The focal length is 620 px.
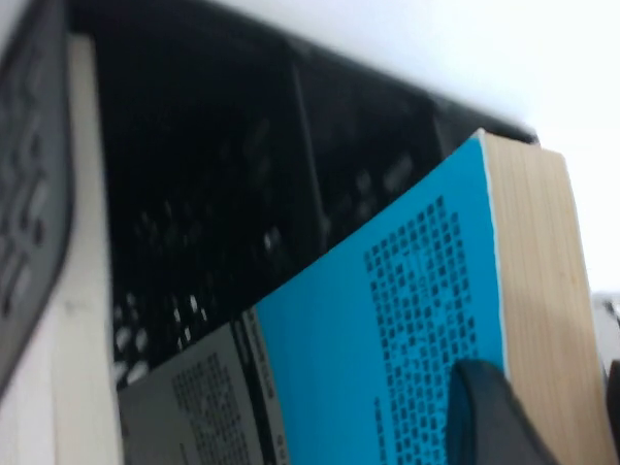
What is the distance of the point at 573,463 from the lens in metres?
0.101

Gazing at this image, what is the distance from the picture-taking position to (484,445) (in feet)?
0.259

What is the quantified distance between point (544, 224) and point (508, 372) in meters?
0.034

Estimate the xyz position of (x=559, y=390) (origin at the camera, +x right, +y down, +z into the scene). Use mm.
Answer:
(42, 27, 106)

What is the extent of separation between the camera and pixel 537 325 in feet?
0.367

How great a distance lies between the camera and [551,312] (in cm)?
11.5

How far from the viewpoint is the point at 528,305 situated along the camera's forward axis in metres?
0.114

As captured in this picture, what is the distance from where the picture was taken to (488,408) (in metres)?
0.089

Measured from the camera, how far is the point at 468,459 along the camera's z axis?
0.249ft

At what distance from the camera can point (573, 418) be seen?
10.5 cm

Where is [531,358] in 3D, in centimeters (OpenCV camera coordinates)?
(3.8, 2.2, 10.8)

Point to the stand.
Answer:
[238,144]
